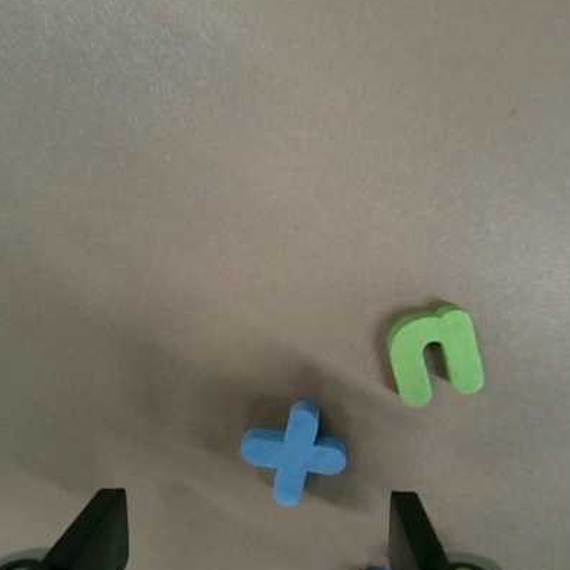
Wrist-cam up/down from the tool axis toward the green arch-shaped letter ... up
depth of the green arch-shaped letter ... 5.9 in
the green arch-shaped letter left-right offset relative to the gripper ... 2.0 in right
